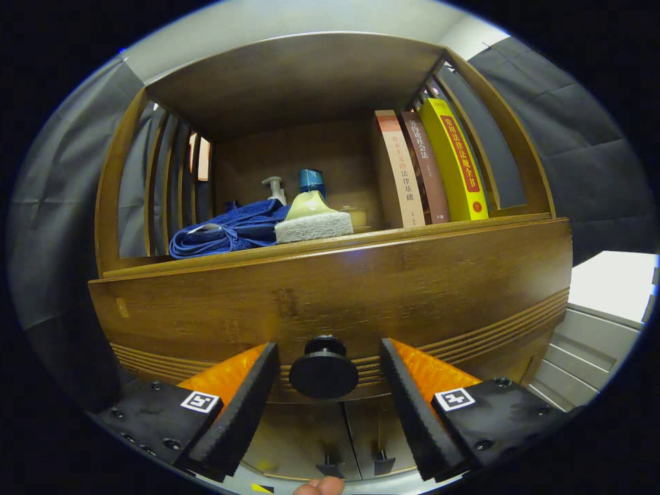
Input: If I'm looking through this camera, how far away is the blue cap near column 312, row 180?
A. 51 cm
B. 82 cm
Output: A
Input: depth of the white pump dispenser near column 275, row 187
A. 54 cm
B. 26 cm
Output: A
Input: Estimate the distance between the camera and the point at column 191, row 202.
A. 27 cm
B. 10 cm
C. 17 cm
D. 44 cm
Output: D
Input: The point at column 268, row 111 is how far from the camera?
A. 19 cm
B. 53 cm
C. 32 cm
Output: B
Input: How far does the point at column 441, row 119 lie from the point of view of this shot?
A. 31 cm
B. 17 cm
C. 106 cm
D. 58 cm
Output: A
